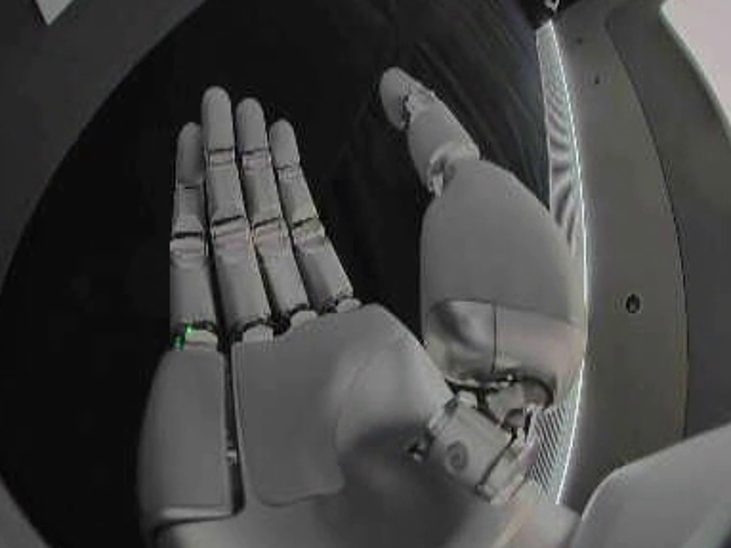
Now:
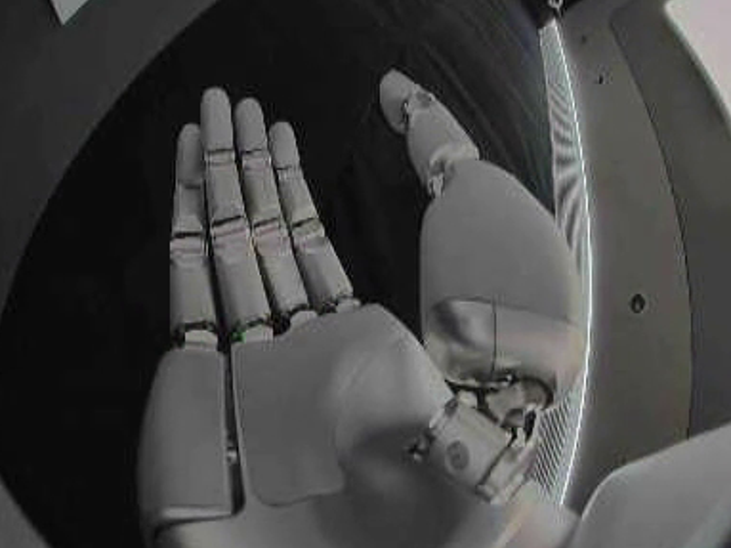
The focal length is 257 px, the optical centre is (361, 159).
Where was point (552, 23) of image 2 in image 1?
[548, 24]
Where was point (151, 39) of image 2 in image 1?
[140, 38]
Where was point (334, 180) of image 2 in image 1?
[328, 180]
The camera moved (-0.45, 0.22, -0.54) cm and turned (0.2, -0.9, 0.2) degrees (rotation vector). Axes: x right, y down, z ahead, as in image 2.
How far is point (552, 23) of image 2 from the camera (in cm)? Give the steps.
Match in image 1: (548, 24)
Lens distortion: too large to triangulate
Depth ≈ 227.1 cm
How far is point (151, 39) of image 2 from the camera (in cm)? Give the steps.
Match in image 1: (140, 38)
Lens distortion: too large to triangulate
Depth ≈ 19.6 cm
